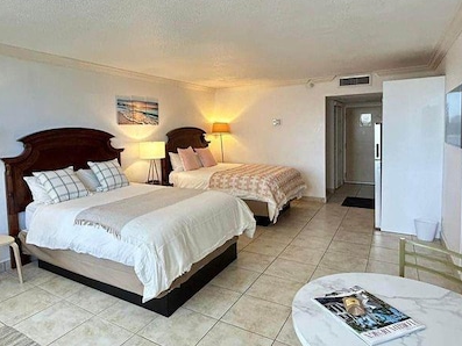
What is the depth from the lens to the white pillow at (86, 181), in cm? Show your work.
Opposite edges: (81, 168), (95, 191)
Actual span across the view ≈ 34.9 cm
Span in the image = √((95 − 81)² + (191 − 168)²) = 27 px
Focal length ≈ 310 px
Depth = focal length × actual span ÷ span in the image = 310 × 34.9 ÷ 27 = 400.7 cm
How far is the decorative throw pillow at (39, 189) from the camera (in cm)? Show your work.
Opposite edges: (28, 175), (44, 204)
Actual span across the view ≈ 35.8 cm
Span in the image = √((44 − 28)² + (204 − 175)²) = 33 px
Depth = focal length × actual span ÷ span in the image = 310 × 35.8 ÷ 33 = 336.3 cm
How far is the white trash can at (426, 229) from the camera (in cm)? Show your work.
Opposite edges: (414, 225), (438, 225)
Actual span across the view ≈ 31.5 cm
Span in the image = 438 − 414 = 24 px
Depth = focal length × actual span ÷ span in the image = 310 × 31.5 ÷ 24 = 406.9 cm
